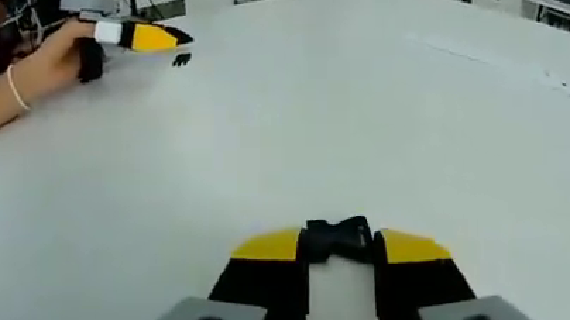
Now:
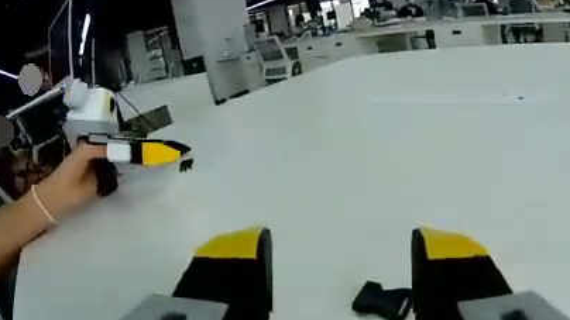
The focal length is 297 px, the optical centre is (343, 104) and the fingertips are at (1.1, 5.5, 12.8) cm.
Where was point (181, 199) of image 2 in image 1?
[165, 95]
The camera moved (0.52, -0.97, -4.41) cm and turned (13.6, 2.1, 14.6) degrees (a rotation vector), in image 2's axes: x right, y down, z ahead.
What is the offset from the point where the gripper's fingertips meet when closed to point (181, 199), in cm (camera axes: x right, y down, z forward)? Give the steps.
Same point in image 1: (165, 95)
Lens distortion: too large to triangulate
Estimated depth: about 27.6 cm
Right of the camera: about -17.7 cm
Down from the camera: about 10.4 cm
Offset = (right, down, depth) - fingertips = (-17.7, 10.4, 27.6) - (1.1, 5.5, 12.8) = (-18.8, 4.9, 14.8) cm
Between the fingers? no
